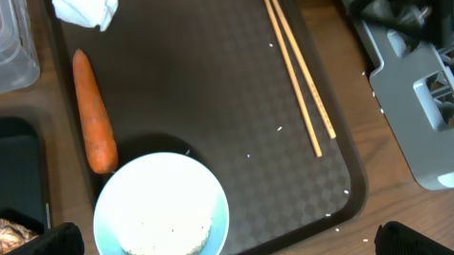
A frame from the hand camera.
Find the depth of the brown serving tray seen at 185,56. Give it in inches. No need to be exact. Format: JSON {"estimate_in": 15}
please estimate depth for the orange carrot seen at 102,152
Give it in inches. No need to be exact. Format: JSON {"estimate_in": 12}
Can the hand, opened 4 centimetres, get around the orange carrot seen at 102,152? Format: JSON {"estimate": true}
